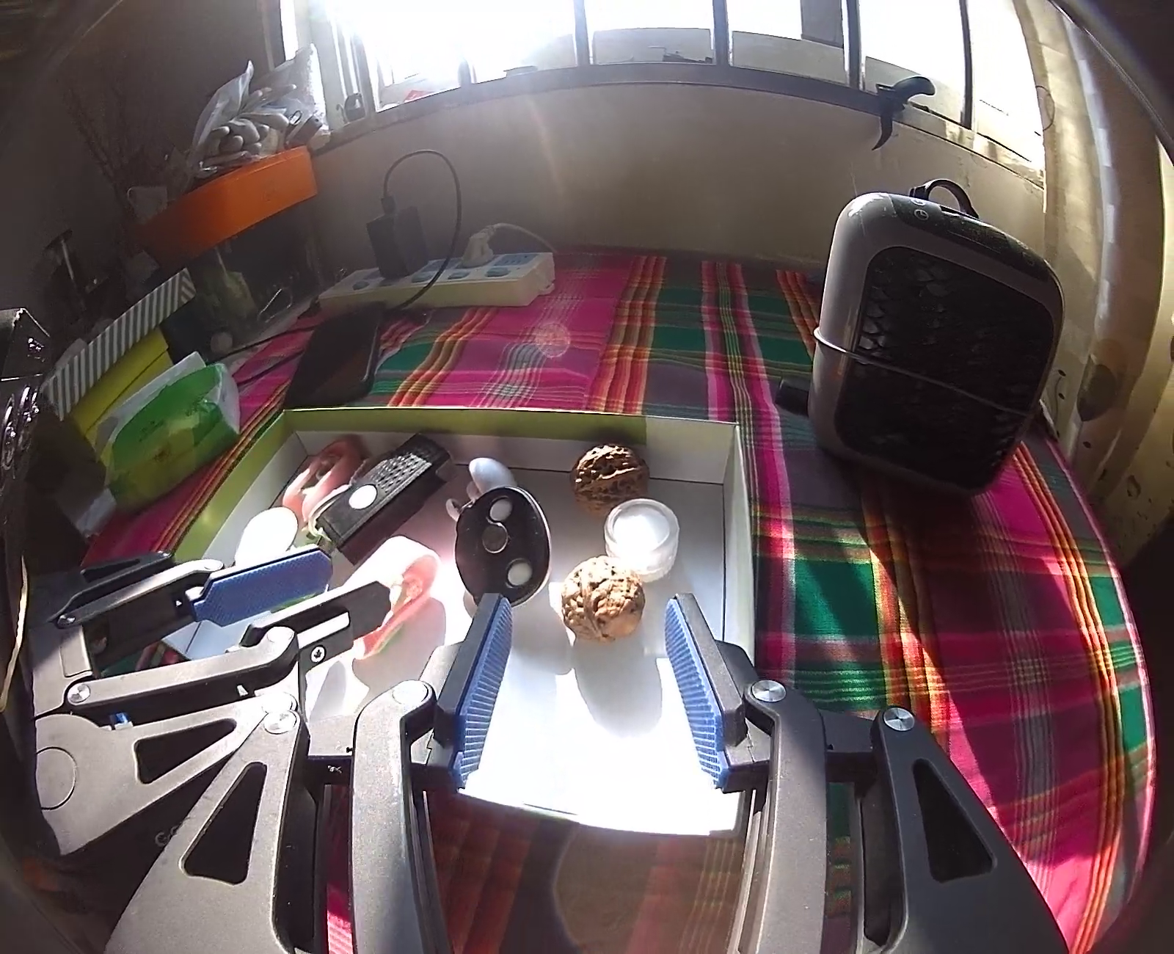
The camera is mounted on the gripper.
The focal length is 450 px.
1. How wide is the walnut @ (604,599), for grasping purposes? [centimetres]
2.8 centimetres
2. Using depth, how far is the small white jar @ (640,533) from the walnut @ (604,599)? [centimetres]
Looks like 3.2 centimetres.
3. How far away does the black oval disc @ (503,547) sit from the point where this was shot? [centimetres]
About 15.4 centimetres from the camera.
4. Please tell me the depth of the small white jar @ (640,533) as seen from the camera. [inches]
Its depth is about 6.3 inches.
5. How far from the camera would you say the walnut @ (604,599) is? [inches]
Roughly 5.4 inches.
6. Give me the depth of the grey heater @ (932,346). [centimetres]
13.7 centimetres.
